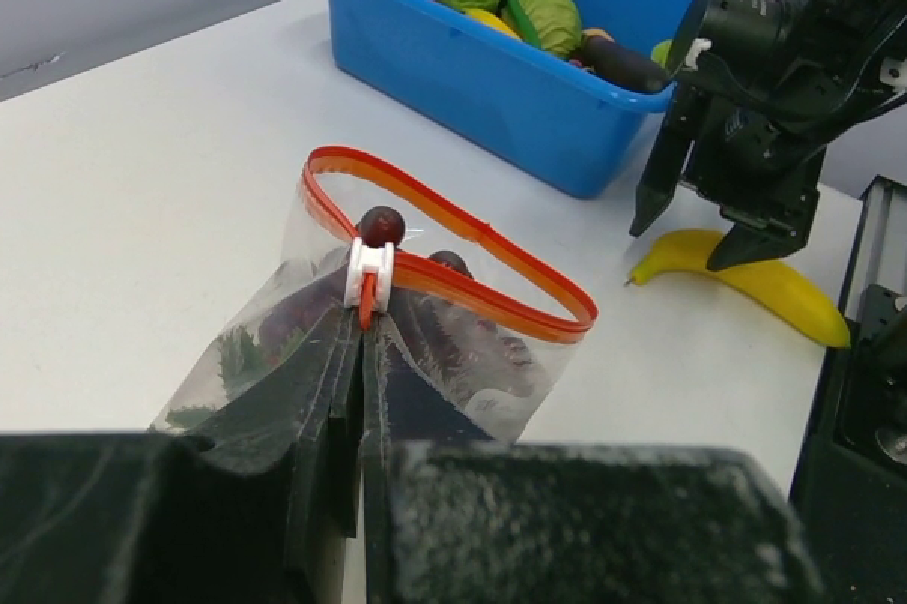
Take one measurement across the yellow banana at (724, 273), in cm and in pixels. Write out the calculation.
True size ≈ 14.8 cm
Edges: (650, 250), (838, 309)
Apparent size = √((838 − 650)² + (309 − 250)²) = 197 px
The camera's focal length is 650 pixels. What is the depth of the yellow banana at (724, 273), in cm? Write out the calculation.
Distance = focal length × true size ÷ apparent size = 650 × 14.8 ÷ 197 = 48.8 cm
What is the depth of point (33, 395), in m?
0.39
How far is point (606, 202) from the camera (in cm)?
60.5
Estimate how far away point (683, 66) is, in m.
0.37
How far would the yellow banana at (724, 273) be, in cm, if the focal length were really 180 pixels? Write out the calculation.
Distance = focal length × true size ÷ apparent size = 180 × 14.8 ÷ 197 = 13.5 cm
